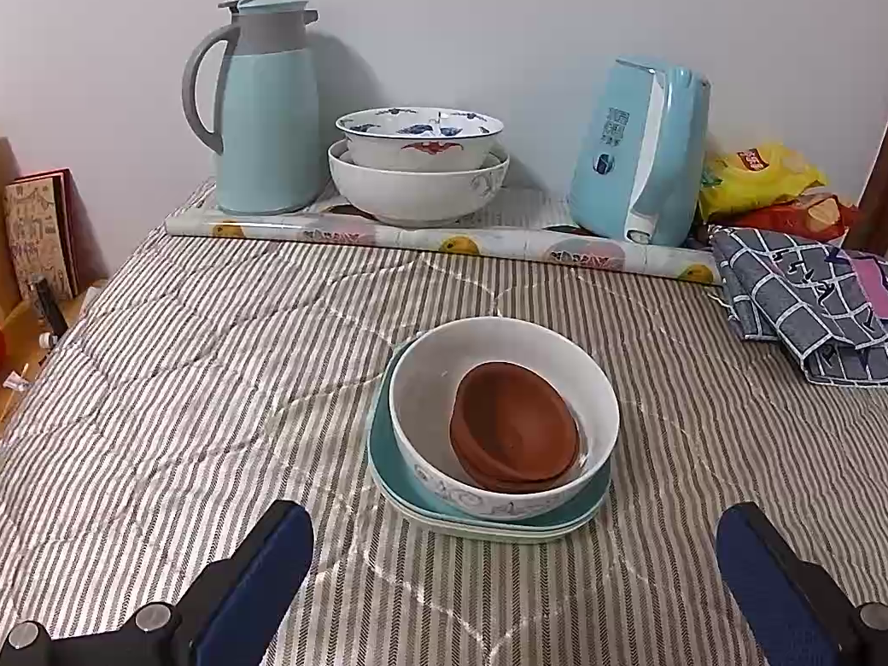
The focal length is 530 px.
Depth of the white bowl at 426,378 from the viewer? Reply in plain English. Answer: About 289 mm.
What width must the gripper clear to close on the white bowl at 426,378? Reply in plain English. Answer: The white bowl at 426,378: about 120 mm.
Measure how far the grey checked cloth at 833,305 and the light blue kettle at 269,151 are from each other. Reply in plain English. Answer: The distance is about 624 mm.
